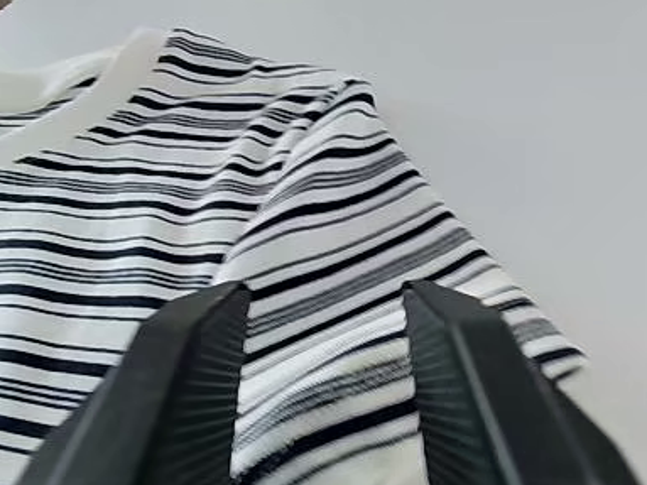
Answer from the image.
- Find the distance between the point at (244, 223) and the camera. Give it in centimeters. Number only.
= 14.6
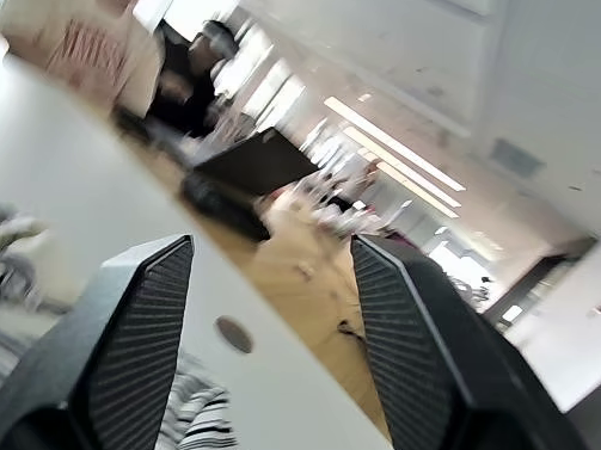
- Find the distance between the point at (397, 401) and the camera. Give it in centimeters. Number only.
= 7.4
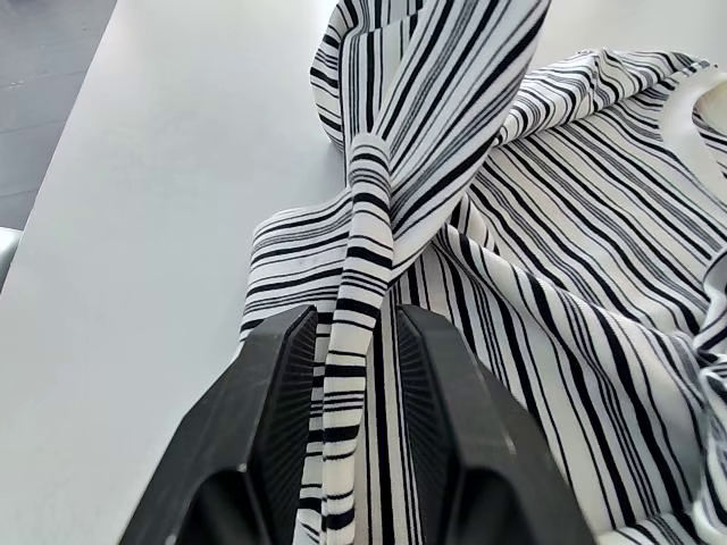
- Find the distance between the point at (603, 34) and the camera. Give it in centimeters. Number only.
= 27.2
